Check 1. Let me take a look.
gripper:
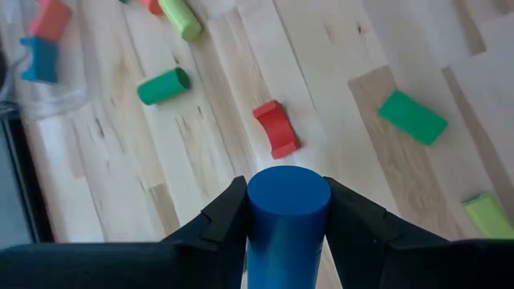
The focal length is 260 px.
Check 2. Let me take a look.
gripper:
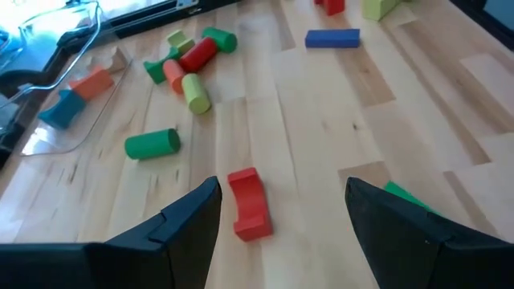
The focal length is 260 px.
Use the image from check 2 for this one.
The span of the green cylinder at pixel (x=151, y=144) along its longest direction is 68 mm.
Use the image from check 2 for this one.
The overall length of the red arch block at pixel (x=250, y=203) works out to 67 mm.
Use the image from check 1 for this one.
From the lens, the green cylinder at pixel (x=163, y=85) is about 324 mm away.
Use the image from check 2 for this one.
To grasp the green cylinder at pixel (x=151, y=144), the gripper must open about 31 mm.
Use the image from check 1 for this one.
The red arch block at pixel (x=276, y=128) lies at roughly 302 mm from the camera.
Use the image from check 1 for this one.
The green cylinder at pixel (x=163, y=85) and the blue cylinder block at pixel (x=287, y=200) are 285 mm apart.
